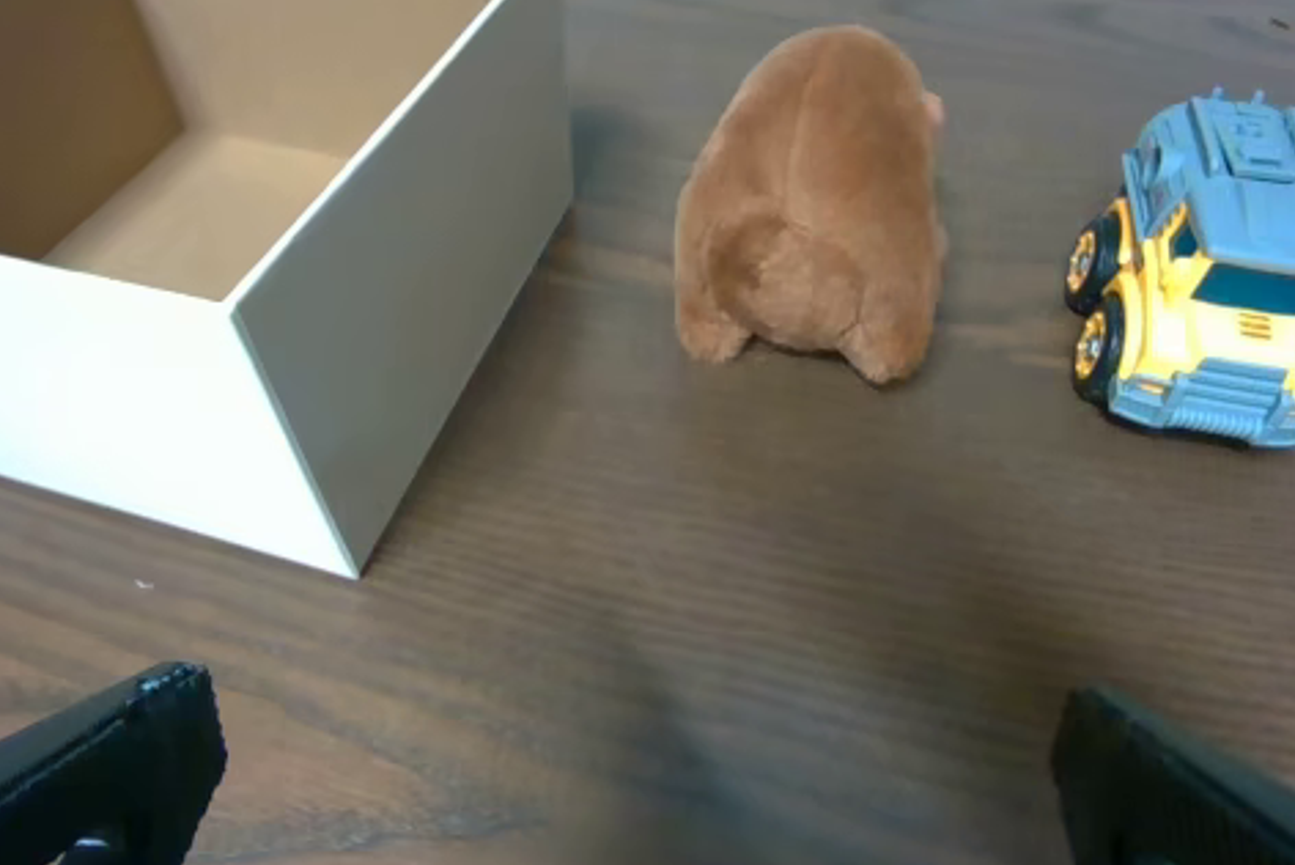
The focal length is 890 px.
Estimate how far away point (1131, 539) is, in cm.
25.5
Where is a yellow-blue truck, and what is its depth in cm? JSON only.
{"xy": [1219, 300], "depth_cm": 24.5}
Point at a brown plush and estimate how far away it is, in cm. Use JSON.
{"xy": [816, 201], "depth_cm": 24.8}
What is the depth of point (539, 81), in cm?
28.8
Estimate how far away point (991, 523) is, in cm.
25.9
